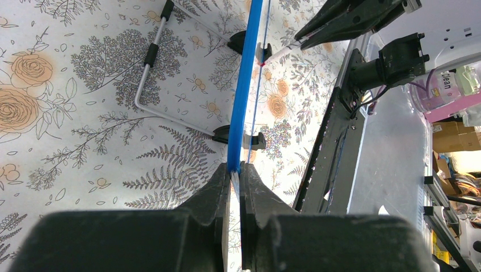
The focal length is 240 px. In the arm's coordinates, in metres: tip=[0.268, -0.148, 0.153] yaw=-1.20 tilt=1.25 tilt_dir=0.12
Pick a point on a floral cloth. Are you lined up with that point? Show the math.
Floral cloth: pixel (96, 155)
Spot straight below the gripper: (158, 186)
Gap right in the image ≈ -0.062 m
Gap up in the image ≈ 0.024 m
Image right, in the arm's axes = (cos(yaw), sin(yaw)) = (cos(-1.20), sin(-1.20)) = (0.362, -0.932)
Image up, in the arm's axes = (-sin(yaw), cos(yaw)) = (0.932, 0.362)
Move = gap right * image right + gap up * image up = -0.062 * (0.362, -0.932) + 0.024 * (0.932, 0.362) = (0.000, 0.066) m
Target = tip + move = (0.268, -0.148) + (0.000, 0.066) = (0.268, -0.082) m
Distance to move = sqrt(0.000^2 + 0.066^2) = 0.066 m
Lined up (within 0.02 m)? 0.066 >= 0.02, so no
